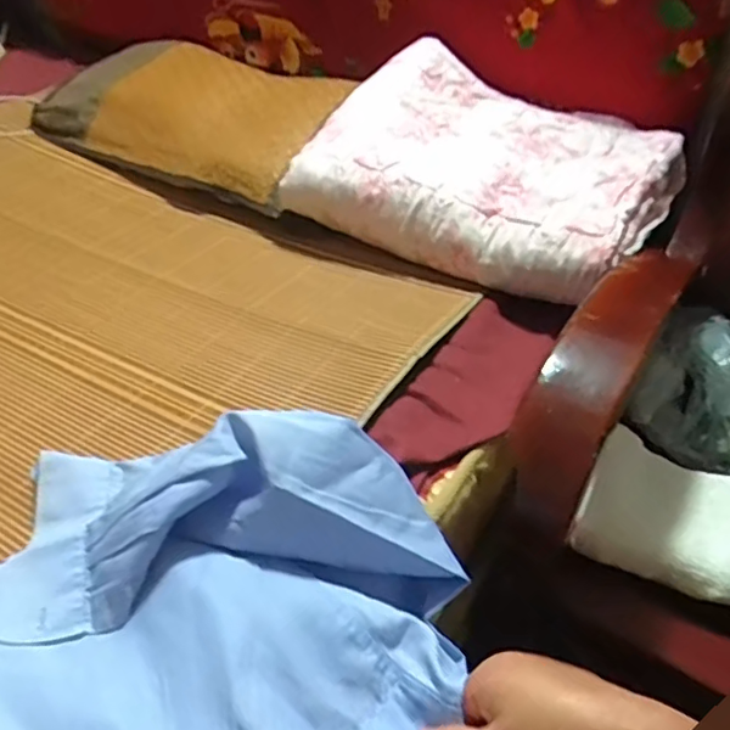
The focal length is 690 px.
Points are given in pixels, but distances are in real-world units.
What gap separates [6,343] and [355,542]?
481mm

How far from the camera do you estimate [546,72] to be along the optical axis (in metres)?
1.071

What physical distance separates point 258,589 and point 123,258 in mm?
573

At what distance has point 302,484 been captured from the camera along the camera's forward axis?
1.641 feet

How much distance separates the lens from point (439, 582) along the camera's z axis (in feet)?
1.701

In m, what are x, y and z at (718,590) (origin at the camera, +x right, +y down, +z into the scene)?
(0.321, 0.205, 0.627)

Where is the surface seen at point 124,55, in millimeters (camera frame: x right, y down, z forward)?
(-431, -555, 1236)

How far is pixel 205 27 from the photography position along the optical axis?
1280 millimetres

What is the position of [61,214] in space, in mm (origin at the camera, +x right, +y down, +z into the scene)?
(-440, -218, 999)

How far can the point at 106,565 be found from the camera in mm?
481

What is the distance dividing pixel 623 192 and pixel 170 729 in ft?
2.409

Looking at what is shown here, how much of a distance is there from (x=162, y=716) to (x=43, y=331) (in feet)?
1.614

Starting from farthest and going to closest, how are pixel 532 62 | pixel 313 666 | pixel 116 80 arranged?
pixel 116 80 → pixel 532 62 → pixel 313 666

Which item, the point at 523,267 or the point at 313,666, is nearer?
the point at 313,666

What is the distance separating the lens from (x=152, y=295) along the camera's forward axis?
827mm

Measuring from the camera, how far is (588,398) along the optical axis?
556 millimetres

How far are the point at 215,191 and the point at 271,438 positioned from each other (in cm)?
60.6

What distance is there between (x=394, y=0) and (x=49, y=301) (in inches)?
27.66

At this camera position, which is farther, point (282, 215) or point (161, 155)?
point (161, 155)

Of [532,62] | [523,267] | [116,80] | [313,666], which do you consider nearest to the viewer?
[313,666]

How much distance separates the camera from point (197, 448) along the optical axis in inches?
20.22

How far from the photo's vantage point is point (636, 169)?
0.862 meters

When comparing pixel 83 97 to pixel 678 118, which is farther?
pixel 83 97
